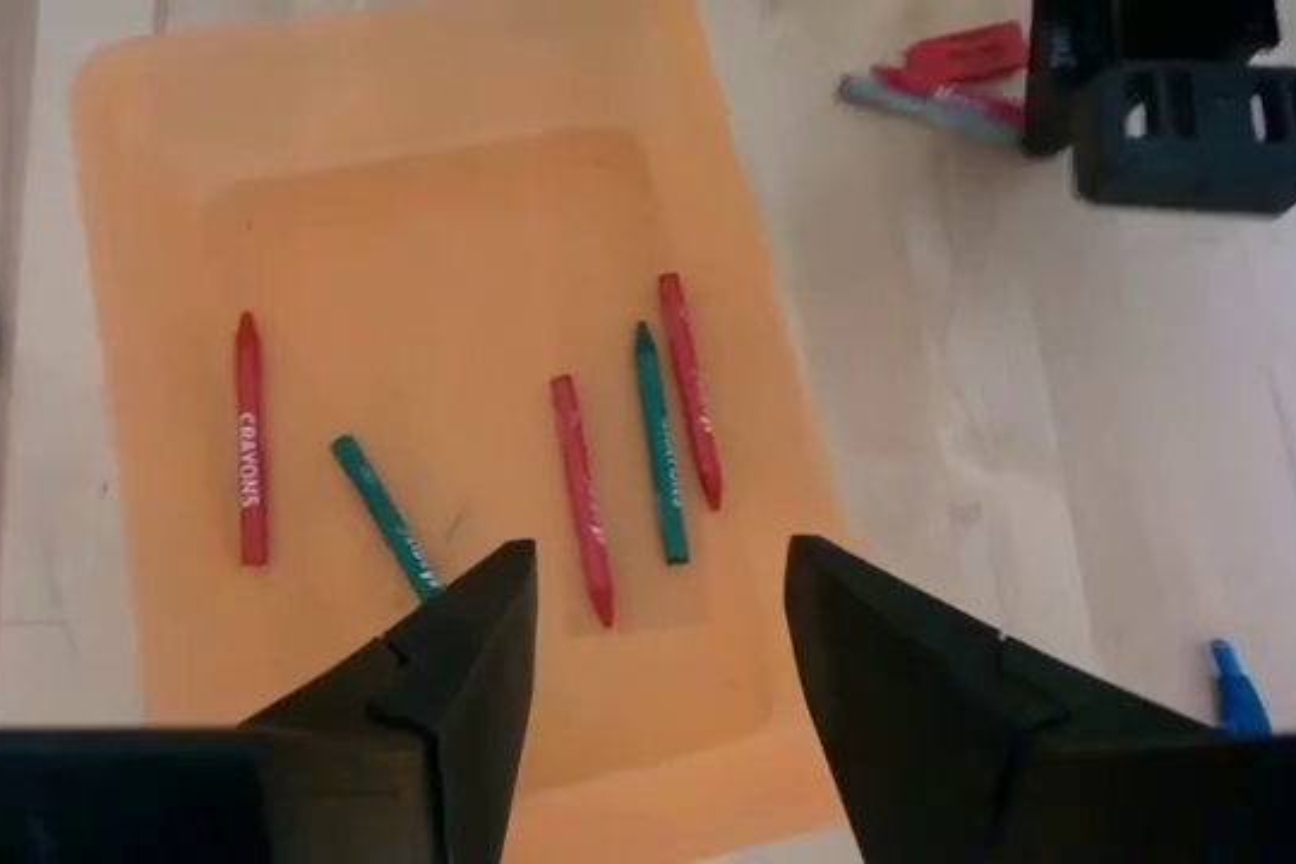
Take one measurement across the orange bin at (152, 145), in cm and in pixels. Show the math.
True size ≈ 24.3 cm
Opposite edges: (118, 486), (806, 400)
Apparent size = √((806 - 118)² + (486 - 400)²) = 693 px
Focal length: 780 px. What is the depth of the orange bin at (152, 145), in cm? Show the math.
Depth = focal length · true size / apparent size = 780 · 24.3 / 693 = 27.4 cm
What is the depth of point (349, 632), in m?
0.257
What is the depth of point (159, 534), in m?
0.258
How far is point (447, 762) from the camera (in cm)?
6.2
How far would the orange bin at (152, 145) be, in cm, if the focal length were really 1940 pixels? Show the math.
Depth = focal length · true size / apparent size = 1940 · 24.3 / 693 = 68.0 cm
